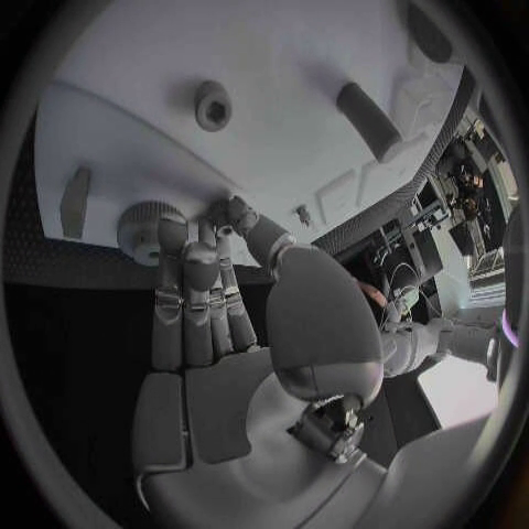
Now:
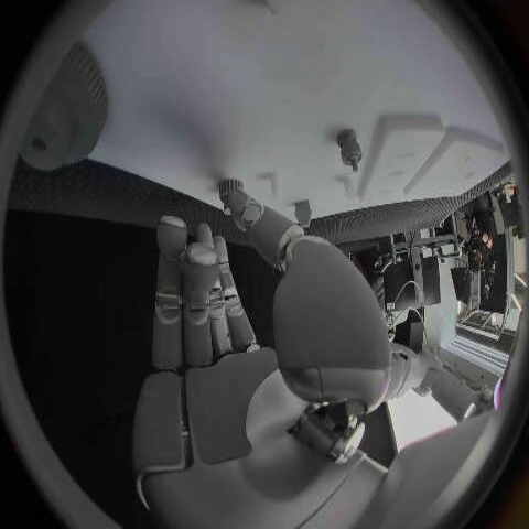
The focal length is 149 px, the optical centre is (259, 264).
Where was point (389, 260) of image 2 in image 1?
[385, 251]
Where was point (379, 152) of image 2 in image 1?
[322, 205]
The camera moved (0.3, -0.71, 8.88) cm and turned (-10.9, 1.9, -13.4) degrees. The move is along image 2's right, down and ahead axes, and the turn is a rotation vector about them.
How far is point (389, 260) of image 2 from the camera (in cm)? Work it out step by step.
In image 1: (385, 251)
Lens distortion: too large to triangulate
Depth by eye ≈ 87.9 cm
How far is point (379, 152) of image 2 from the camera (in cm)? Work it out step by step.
In image 1: (322, 205)
Lens distortion: too large to triangulate
Depth by eye ≈ 7.5 cm
